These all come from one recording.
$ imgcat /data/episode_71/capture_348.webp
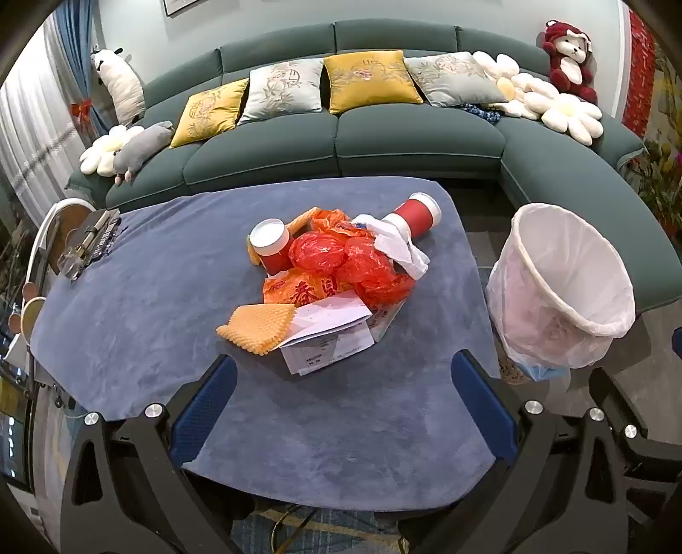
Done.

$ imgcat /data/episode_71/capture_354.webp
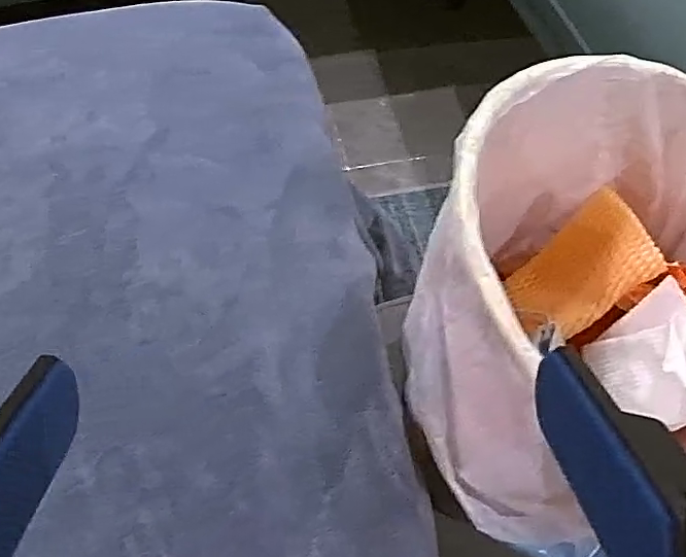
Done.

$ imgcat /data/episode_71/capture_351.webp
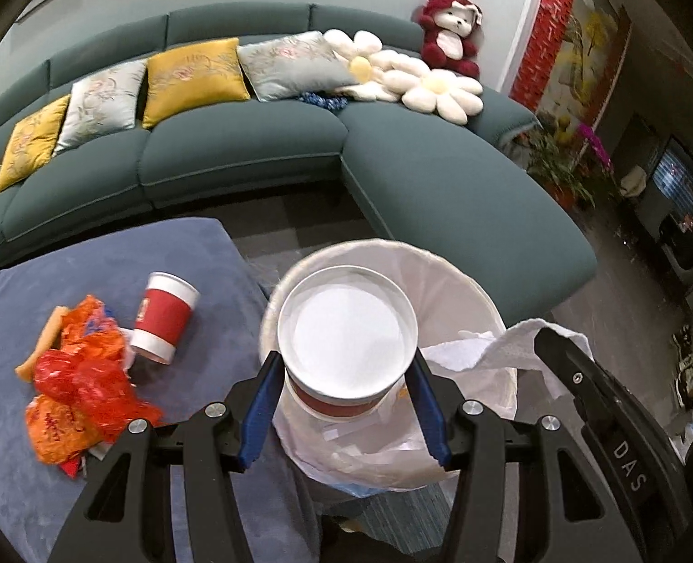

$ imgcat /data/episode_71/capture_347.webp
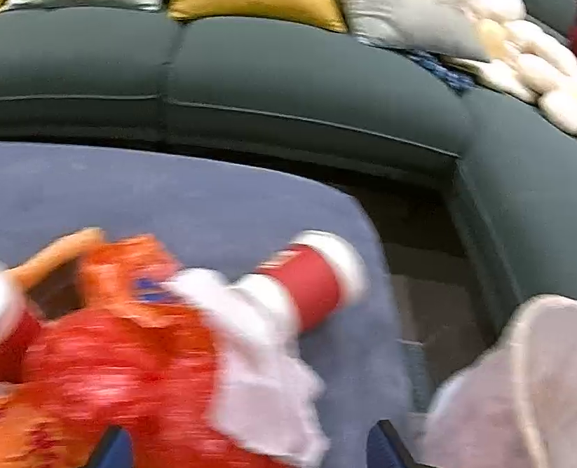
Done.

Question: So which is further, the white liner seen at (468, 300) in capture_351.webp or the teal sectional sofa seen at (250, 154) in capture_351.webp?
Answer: teal sectional sofa

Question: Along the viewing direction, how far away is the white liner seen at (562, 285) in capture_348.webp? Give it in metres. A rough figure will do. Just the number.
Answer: 0.37

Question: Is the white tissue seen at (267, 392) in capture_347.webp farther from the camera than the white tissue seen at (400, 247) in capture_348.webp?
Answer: no

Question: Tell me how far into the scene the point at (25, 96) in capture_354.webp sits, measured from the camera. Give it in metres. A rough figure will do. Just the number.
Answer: 0.39

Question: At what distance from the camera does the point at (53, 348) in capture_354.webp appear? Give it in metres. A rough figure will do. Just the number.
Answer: 0.31

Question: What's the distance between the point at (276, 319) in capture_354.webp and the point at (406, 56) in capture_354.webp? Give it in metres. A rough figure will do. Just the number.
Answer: 0.87

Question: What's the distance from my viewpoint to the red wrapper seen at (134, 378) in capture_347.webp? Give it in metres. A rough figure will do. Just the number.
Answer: 0.17

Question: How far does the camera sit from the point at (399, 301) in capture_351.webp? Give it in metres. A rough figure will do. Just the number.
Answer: 0.10

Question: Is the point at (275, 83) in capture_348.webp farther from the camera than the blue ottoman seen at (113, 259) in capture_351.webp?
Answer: yes

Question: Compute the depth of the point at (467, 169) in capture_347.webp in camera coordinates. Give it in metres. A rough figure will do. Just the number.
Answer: 0.92

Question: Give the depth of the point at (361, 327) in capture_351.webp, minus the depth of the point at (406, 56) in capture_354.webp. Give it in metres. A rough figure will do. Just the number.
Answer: -0.97

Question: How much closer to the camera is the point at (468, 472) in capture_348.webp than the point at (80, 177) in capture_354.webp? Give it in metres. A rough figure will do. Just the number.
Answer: 0.16

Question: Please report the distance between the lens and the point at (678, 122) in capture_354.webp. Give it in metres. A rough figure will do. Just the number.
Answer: 0.34

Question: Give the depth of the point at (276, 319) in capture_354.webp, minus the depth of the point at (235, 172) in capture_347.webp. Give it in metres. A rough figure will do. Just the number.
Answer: -0.14

